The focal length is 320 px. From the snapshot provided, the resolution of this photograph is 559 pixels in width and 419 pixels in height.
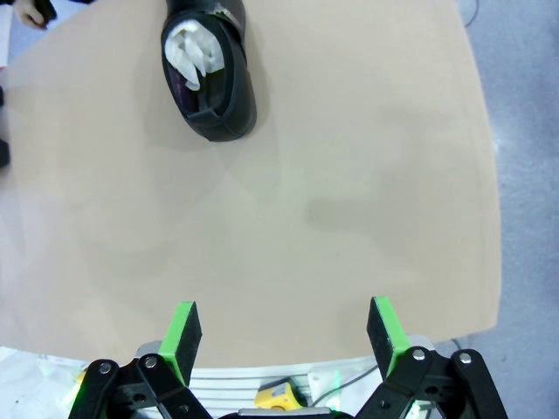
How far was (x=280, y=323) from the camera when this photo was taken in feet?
1.310

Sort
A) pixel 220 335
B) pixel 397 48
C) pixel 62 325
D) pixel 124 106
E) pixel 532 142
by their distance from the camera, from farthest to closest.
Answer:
1. pixel 532 142
2. pixel 62 325
3. pixel 220 335
4. pixel 124 106
5. pixel 397 48

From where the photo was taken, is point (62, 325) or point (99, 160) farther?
point (62, 325)

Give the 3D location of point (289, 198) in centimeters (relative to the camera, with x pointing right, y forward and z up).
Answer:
(1.2, 36.8, 2.1)

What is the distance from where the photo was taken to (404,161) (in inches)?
13.41

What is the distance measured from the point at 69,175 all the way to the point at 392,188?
454 millimetres

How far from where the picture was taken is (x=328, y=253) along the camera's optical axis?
1.224 feet

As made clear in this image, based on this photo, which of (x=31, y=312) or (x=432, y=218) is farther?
(x=31, y=312)

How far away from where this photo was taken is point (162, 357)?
92mm

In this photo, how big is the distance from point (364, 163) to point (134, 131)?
0.962ft

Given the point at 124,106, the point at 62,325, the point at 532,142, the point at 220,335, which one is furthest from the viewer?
the point at 532,142

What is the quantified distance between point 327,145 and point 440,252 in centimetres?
18.9

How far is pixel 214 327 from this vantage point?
41.6 centimetres

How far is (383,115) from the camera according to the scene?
1.098 feet

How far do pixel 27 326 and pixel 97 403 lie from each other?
2.224 feet

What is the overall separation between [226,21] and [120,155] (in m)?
0.231

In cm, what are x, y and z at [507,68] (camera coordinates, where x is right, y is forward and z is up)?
(99.4, 102.0, 64.7)

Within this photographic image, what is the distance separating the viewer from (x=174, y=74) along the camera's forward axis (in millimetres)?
274

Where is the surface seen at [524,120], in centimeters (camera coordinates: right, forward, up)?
(107.7, 105.1, 42.5)

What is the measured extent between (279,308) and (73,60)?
0.478m

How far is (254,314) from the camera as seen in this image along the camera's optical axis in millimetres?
402

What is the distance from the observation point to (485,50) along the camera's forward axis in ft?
3.356

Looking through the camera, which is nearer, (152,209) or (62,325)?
(152,209)
